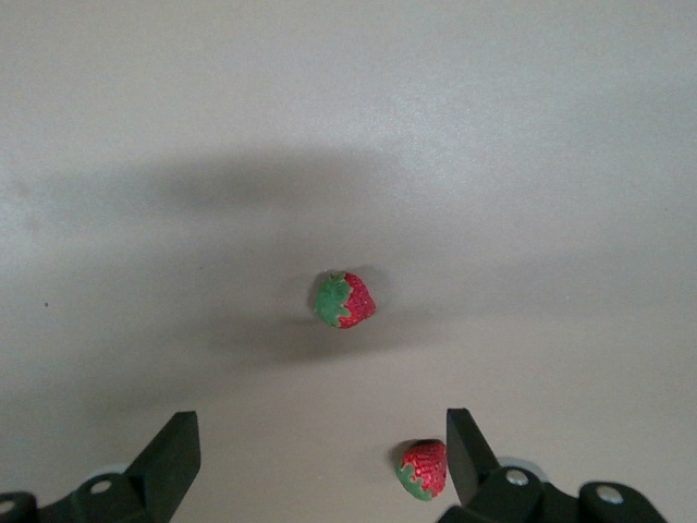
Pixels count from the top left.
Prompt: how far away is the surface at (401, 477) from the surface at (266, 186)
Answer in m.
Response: ~0.200m

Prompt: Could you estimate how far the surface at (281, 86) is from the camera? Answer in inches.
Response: ~9.0in

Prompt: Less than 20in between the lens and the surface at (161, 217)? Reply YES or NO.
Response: YES

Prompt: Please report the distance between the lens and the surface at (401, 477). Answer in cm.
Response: ~26.9cm

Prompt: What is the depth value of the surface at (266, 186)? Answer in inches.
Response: ~9.5in

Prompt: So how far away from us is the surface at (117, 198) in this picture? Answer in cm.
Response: ~24.1cm

